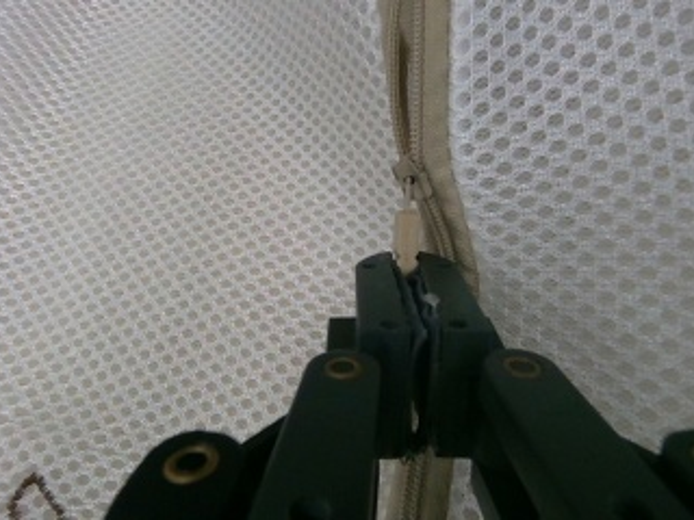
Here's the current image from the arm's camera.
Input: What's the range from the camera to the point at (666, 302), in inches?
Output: About 4.6 in
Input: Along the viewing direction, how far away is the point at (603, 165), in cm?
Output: About 11.1 cm
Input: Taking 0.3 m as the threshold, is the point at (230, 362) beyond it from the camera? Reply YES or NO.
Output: NO
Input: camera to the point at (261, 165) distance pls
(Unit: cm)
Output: About 16.4 cm
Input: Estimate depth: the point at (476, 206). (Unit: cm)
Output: About 10.8 cm
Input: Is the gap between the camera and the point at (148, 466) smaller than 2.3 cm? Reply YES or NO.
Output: NO
